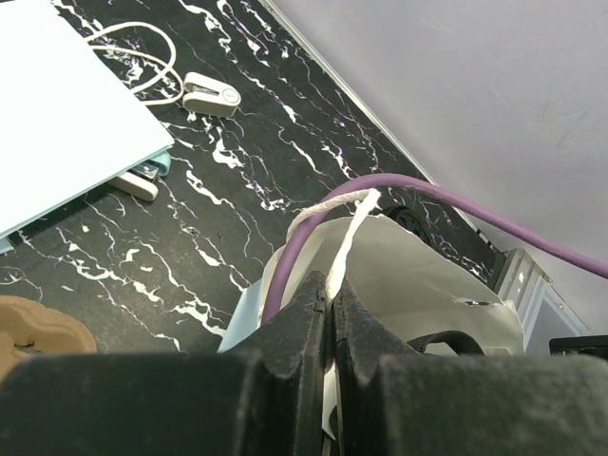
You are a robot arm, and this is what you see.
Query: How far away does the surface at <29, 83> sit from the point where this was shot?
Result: Approx. 0.404 m.
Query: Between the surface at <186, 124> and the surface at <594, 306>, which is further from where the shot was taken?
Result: The surface at <594, 306>.
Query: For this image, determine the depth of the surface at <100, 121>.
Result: Approx. 0.414 m.
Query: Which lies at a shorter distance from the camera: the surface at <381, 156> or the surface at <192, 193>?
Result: The surface at <192, 193>.
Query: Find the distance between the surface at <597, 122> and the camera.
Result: Approx. 0.493 m.
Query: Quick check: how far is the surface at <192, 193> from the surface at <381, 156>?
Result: Approx. 0.298 m.
